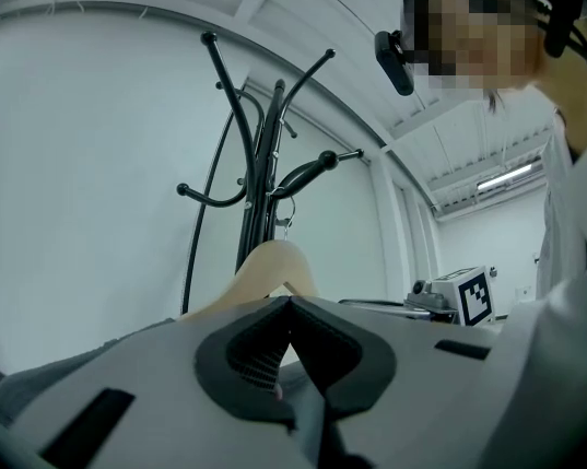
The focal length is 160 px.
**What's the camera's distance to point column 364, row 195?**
Approximately 160.5 cm.

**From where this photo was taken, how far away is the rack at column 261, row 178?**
Approximately 24.0 cm.

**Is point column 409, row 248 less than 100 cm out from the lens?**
No.

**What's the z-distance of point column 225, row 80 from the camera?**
Approximately 15.4 cm.

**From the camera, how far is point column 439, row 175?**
Approximately 249.2 cm.

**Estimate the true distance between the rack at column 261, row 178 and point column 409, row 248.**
Approximately 256.8 cm.

